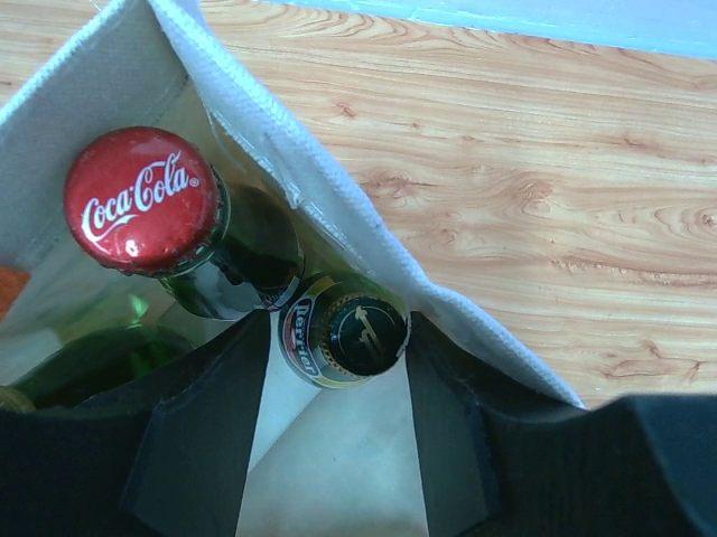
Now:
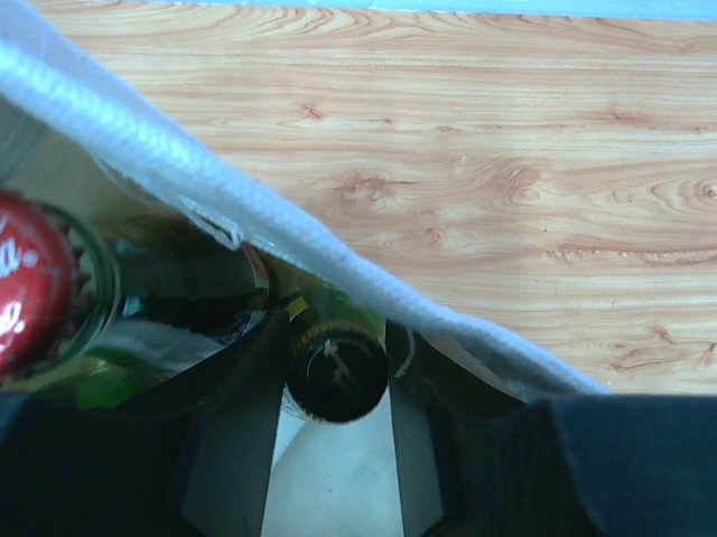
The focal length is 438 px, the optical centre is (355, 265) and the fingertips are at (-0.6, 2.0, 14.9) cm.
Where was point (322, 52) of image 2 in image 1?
[360, 55]
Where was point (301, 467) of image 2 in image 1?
[308, 436]
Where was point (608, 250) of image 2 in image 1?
[609, 265]
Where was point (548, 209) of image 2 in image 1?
[556, 222]
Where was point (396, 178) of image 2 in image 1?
[418, 179]
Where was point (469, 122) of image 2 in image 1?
[491, 134]
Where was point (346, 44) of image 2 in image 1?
[383, 50]
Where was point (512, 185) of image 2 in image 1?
[525, 196]
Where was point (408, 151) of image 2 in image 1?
[431, 156]
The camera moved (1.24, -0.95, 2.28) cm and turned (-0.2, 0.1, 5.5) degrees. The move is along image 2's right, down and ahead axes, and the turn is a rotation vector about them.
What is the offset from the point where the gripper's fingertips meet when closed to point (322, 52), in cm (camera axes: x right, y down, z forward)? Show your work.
Same point in image 1: (360, 55)
Lens distortion: small
Without the rotation = (360, 55) rotated by (0.2, -0.1, -5.5) degrees = (339, 54)
Disparity in x = 339 − 322 = 17 px
Pixels from centre = 339 − 355 = -16 px
Depth = (focal length × move right − pixels from centre × move ahead) / disparity = (438 × 1.24 − (-16) × 2.28) / 17 = (543.12 − (-36.48)) / 17 = 579.6 / 17 = 34.1 cm
Right of the camera ≈ -2.6 cm
Down from the camera ≈ -16.8 cm
From the fingertips = (right, down, depth) − fingertips = (-2.6, -16.8, 34.1) − (-0.6, 2.0, 14.9) = (-2.0, -18.8, 19.2) cm
Between the fingers? no
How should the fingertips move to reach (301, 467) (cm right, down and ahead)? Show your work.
Same point in image 1: (308, 436)
Lens distortion: small
Without the rotation = (308, 436) rotated by (0.2, -0.1, -5.5) degrees = (324, 438)
Disparity in y = 438 − 467 = -29 px
Pixels from centre = 438 − 265 = 173 px
Depth = (focal length × move down − pixels from centre × move ahead) / disparity = (438 × (-0.95) − 173 × 2.28) / (-29) = (-416.1 − 394.44) / (-29) = -810.54 / (-29) = 27.9 cm
Right of the camera = (x − centre x) × depth / focal length = (301 − 355) × 27.9 / 438 = -3.4 cm
Down from the camera = (y − centre y) × depth / focal length = (467 − 265) × 27.9 / 438 = 12.9 cm
From the fingertips = (right, down, depth) − fingertips = (-3.4, 12.9, 27.9) − (-0.6, 2.0, 14.9) = (-2.8, 10.9, 13.0) cm
Between the fingers? no
